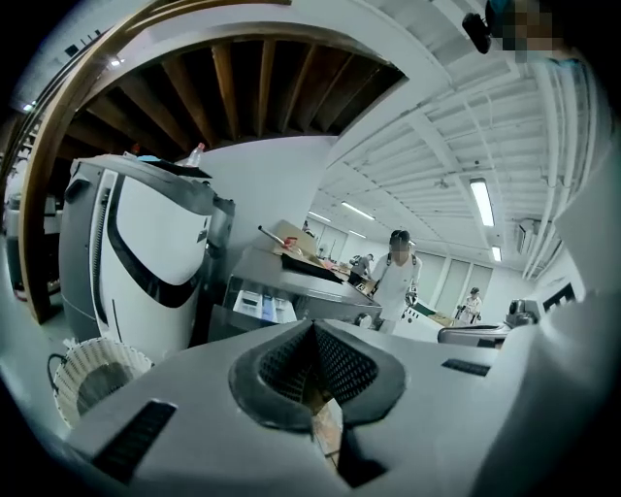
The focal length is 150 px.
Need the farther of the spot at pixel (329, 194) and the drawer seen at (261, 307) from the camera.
the spot at pixel (329, 194)
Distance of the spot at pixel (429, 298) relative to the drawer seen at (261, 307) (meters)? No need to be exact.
6.41 m
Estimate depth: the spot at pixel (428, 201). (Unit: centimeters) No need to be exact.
248 cm
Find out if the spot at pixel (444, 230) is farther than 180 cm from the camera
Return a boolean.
true
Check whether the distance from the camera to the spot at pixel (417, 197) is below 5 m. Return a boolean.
true
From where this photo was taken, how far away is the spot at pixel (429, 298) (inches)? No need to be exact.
177 in
